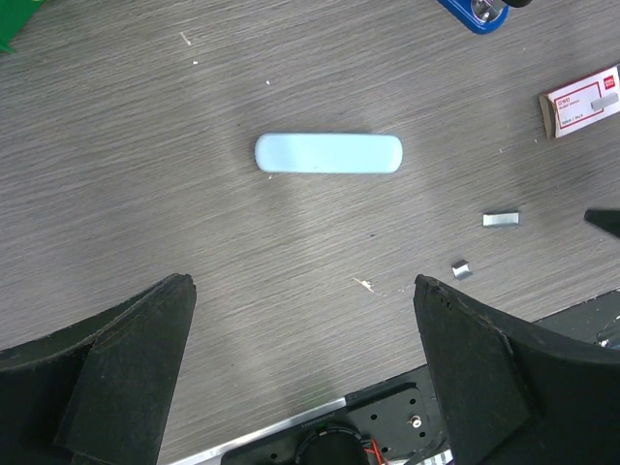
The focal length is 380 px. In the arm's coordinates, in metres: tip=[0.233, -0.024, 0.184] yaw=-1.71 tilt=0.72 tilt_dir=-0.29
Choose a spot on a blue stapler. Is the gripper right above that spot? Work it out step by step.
Blue stapler: at (482, 16)
Going straight down, the gripper lands at: (277, 222)
Error right in the image ≈ 0.165 m
Error up in the image ≈ 0.163 m
Image right, in the arm's axes = (cos(yaw), sin(yaw)) = (cos(-1.71), sin(-1.71)) = (-0.139, -0.990)
Image up, in the arm's axes = (-sin(yaw), cos(yaw)) = (0.990, -0.139)
Move = error right × image right + error up × image up = 0.165 × (-0.139, -0.990) + 0.163 × (0.990, -0.139) = (0.138, -0.186) m
Target = tip + move = (0.233, -0.024) + (0.138, -0.186) = (0.371, -0.210) m
Length of the move = √(0.138² + (-0.186)²) = 0.232 m
Lined up (within 0.02 m)? 0.232 ≥ 0.02, so no
